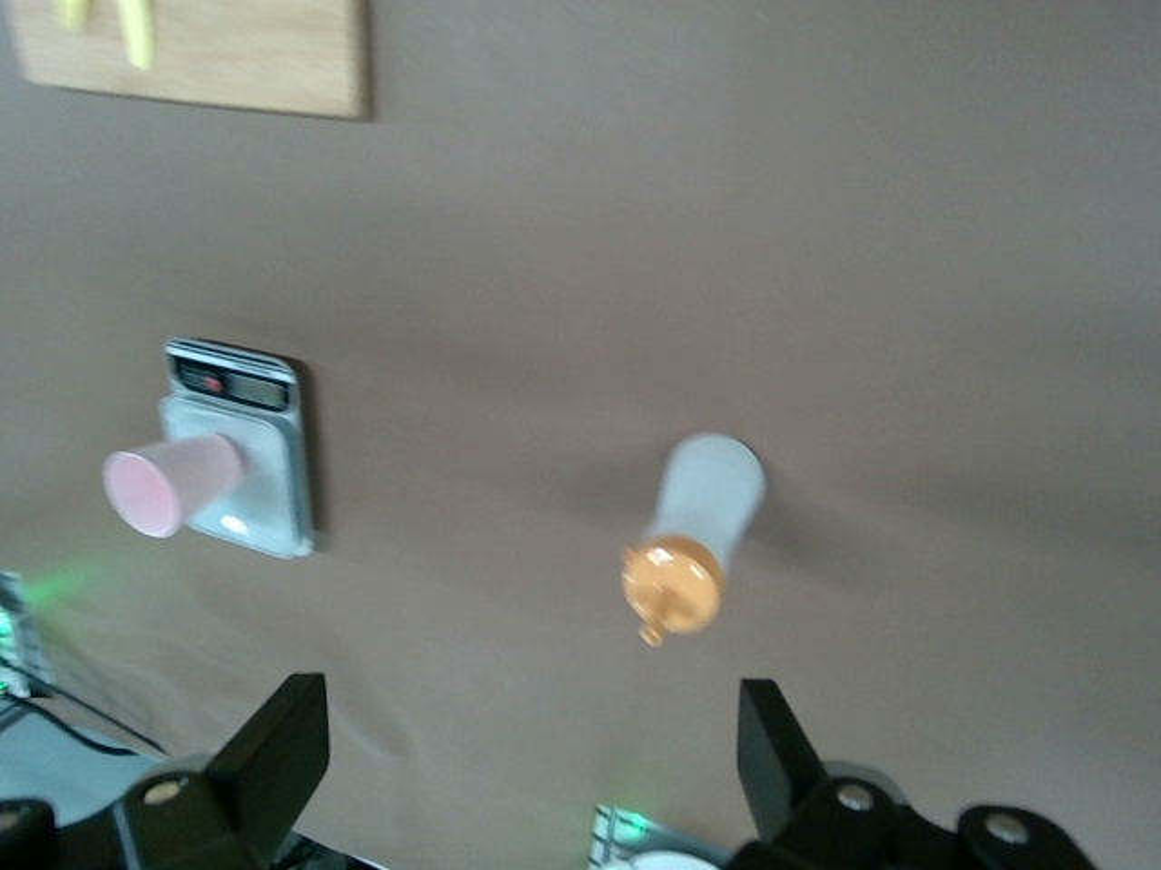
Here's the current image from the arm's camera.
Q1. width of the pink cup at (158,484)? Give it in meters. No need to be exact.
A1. Probably around 0.07 meters.

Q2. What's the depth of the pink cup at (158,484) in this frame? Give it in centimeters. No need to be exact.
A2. I'd estimate 57 centimeters.

